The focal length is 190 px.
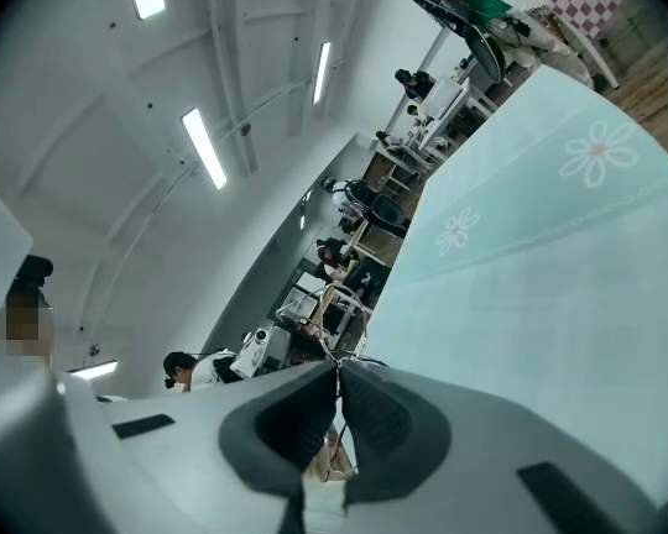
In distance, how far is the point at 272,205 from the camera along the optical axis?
3.504 m

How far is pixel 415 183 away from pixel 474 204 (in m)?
4.686

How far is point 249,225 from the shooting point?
10.885 ft

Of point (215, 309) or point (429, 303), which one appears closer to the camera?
point (429, 303)

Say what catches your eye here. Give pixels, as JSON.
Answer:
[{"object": "rims", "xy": [328, 318]}]

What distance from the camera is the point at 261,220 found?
3397 millimetres

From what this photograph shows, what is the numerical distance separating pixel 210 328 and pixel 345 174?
483.3 centimetres

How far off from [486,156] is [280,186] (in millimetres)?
3788

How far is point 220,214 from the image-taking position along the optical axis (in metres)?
3.184

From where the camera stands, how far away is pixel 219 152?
8.689 ft

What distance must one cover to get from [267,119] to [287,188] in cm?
144.9

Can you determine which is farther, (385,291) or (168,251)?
(168,251)

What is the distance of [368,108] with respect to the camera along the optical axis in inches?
143.17

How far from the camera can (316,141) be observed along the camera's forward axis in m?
3.998

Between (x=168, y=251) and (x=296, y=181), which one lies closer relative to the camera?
(x=168, y=251)

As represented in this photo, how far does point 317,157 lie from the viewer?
392.8cm

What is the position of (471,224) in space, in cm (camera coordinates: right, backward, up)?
(32.5, -37.5, 10.3)

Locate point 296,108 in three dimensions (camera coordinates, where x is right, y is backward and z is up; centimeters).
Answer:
(-81.2, -324.7, 337.2)
